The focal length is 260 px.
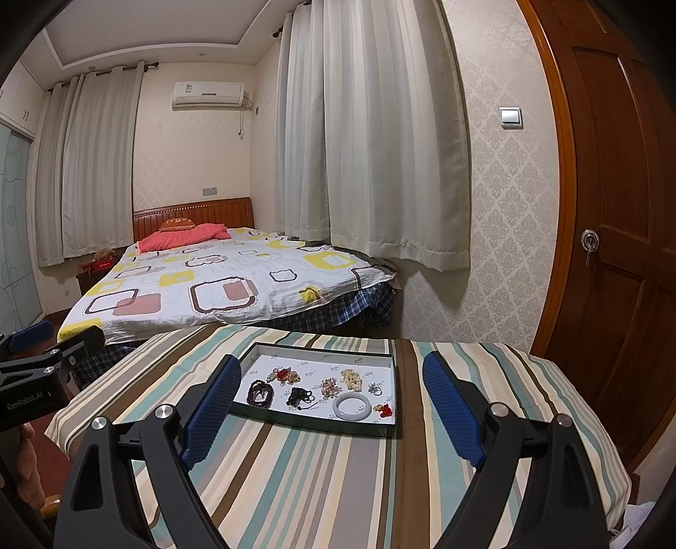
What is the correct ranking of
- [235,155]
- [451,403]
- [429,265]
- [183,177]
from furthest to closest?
1. [235,155]
2. [183,177]
3. [429,265]
4. [451,403]

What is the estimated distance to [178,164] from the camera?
7.314ft

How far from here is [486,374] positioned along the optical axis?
0.496m

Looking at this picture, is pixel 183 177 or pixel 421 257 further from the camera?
pixel 183 177

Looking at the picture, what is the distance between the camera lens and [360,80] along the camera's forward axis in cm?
95.7

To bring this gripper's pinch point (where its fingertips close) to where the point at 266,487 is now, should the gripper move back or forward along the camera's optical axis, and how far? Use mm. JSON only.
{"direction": "forward", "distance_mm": 149}

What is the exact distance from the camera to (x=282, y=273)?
113.6 cm

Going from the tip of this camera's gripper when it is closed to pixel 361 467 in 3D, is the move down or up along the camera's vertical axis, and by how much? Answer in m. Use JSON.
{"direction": "down", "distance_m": 0.230}

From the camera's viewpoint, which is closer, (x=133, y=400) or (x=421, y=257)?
(x=133, y=400)

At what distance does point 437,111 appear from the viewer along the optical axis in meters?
0.733

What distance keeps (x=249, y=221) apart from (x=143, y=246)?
1.300m

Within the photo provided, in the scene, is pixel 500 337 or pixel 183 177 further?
pixel 183 177

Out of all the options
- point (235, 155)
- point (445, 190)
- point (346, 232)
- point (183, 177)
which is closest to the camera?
point (445, 190)

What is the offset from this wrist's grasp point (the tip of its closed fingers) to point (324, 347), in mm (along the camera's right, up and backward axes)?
(-16, -110, -511)

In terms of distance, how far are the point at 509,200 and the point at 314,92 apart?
128.0 cm

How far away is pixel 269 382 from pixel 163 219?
258.8cm

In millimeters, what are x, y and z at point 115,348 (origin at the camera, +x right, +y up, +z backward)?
(-706, -193, -615)

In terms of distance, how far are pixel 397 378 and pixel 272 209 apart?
2300 millimetres

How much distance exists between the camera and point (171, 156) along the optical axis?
2.145 metres

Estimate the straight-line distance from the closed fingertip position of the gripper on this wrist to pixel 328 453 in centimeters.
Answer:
31.0

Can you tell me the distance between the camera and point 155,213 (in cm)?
221.0

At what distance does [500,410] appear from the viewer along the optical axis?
0.223 ft

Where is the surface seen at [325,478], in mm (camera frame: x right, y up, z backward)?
(-7, -272, -300)

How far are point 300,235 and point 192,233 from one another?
1182 millimetres

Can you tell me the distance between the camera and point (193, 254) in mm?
1585

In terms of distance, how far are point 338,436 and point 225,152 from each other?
306.1cm

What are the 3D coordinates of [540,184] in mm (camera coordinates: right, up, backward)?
(702, 351, -594)
